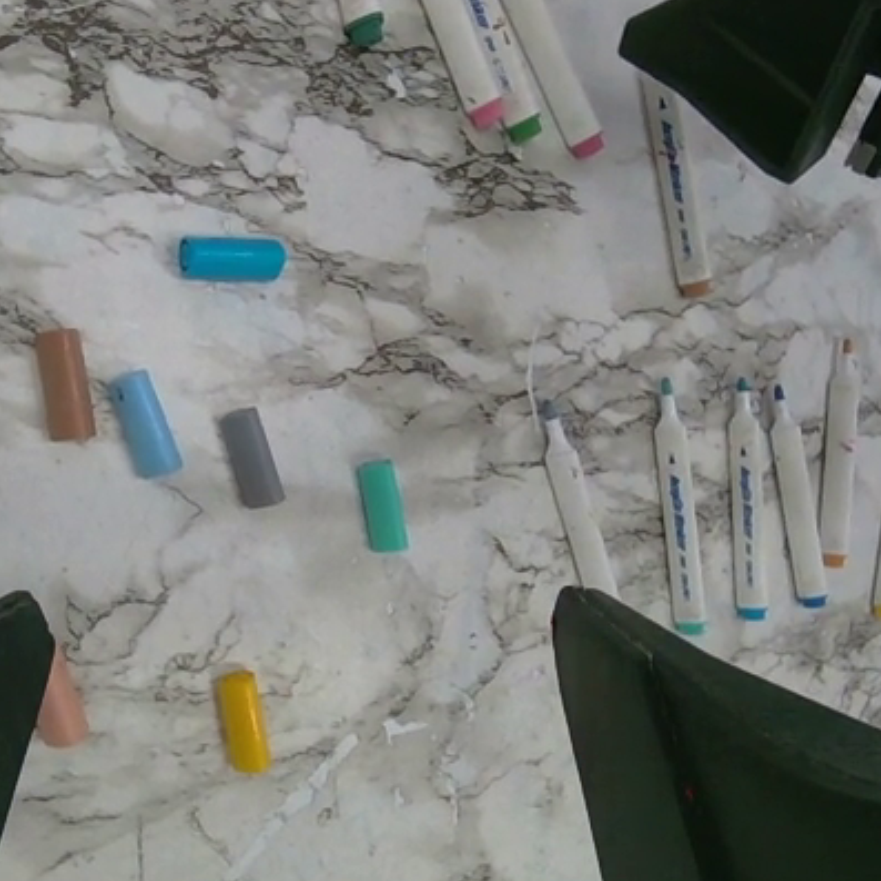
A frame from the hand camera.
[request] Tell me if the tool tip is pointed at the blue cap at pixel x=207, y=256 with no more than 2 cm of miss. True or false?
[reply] False.
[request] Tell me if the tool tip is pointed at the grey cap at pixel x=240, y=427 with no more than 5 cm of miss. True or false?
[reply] False.
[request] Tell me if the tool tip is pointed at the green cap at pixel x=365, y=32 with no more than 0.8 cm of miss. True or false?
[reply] False.
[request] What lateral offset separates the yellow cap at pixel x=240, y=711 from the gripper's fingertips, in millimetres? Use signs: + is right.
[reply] -24
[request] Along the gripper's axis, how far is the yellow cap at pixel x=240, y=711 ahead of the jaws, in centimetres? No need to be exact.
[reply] 4
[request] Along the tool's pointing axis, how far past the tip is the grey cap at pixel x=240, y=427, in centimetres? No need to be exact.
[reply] 11
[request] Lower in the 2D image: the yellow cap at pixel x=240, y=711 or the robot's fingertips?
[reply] The yellow cap at pixel x=240, y=711.
